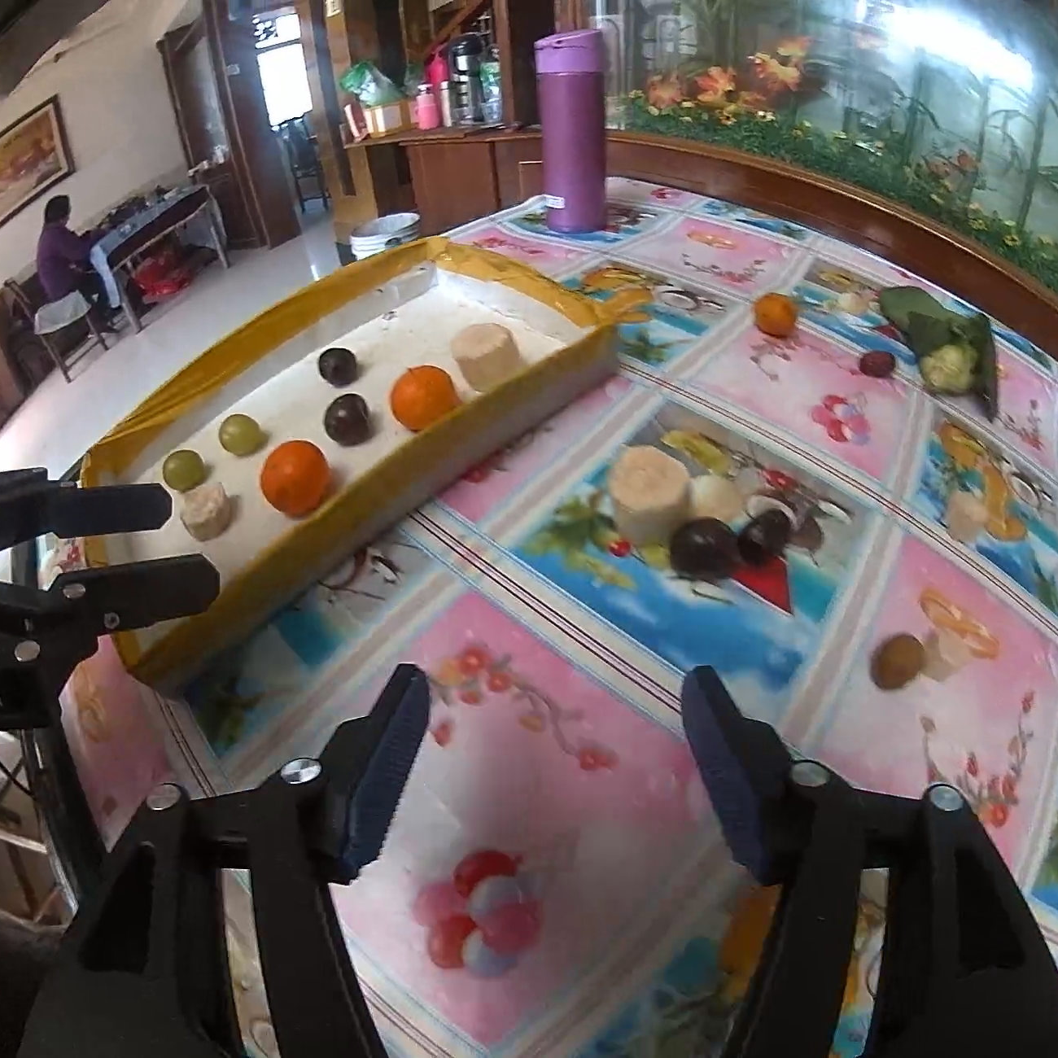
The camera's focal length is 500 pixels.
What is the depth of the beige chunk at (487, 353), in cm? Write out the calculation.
Actual size ≈ 3.2 cm
Edges: (460, 367), (514, 340)
Apparent size = √((514 - 460)² + (367 - 340)²) = 60 px
Depth = focal length × actual size / apparent size = 500 × 3.2 / 60 = 26.7 cm
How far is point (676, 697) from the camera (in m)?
0.167
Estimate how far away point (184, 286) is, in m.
2.585
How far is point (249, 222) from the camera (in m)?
2.614
